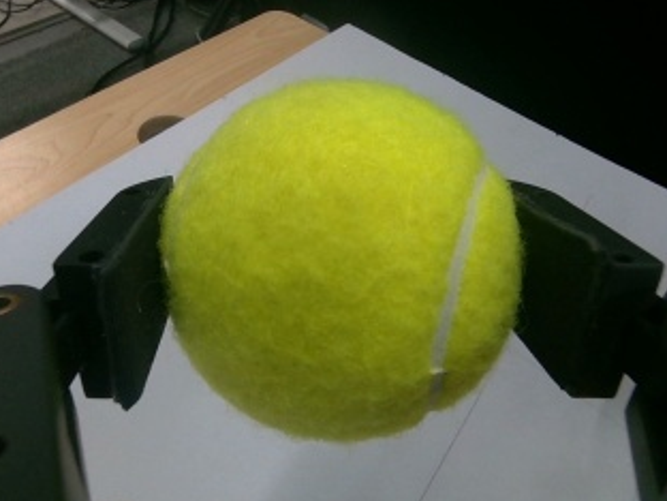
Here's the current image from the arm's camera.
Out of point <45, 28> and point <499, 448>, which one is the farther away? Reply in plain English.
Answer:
Point <45, 28> is more distant.
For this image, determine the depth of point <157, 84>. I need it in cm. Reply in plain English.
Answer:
The camera is 43.1 centimeters from point <157, 84>.
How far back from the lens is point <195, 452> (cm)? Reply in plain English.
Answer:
It's 22.8 centimeters away.
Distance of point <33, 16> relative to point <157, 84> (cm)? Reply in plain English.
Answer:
Roughly 157.5 centimeters in a straight line.
